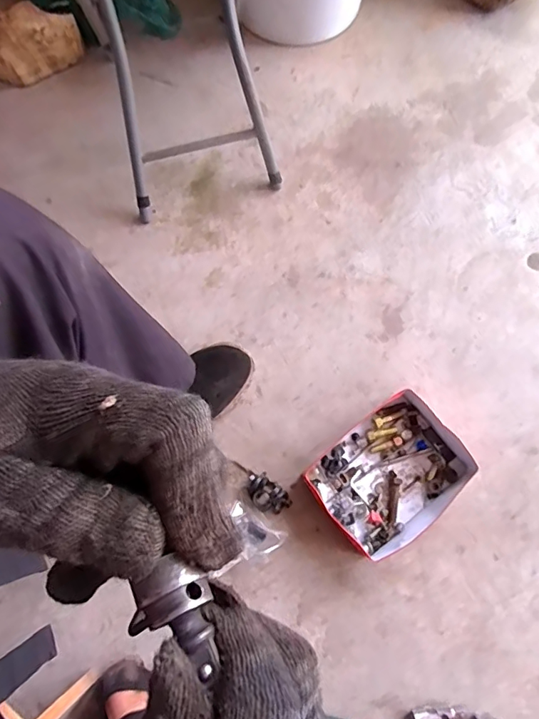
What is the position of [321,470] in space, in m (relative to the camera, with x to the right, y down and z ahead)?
(0.076, 0.163, 0.715)

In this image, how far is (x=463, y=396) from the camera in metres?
0.750

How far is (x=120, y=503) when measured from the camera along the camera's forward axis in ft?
0.530

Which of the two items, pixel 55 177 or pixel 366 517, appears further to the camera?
pixel 55 177

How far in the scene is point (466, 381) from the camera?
75.4cm

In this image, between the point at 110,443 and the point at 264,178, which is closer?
the point at 110,443

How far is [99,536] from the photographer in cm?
15.6

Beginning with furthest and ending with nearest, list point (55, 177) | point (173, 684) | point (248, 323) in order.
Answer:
1. point (55, 177)
2. point (248, 323)
3. point (173, 684)

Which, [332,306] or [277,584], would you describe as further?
[332,306]

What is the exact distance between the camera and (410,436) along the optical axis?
73.1 cm

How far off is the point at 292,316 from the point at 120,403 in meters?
0.636

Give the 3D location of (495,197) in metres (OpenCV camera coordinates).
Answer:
(0.391, -0.280, 0.841)

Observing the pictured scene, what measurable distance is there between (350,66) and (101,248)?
573 mm

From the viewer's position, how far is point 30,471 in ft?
0.528

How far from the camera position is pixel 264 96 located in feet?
2.901

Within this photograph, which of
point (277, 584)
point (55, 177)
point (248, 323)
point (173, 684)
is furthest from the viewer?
point (55, 177)

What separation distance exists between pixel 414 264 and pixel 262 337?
28.5cm

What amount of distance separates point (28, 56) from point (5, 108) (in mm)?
104

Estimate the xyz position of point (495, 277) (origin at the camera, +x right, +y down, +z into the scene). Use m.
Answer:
(0.375, -0.137, 0.806)

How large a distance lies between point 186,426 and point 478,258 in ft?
2.558

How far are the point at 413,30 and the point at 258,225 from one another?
50.7cm

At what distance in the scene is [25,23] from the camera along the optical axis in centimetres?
75.8

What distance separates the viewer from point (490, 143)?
86.4 centimetres
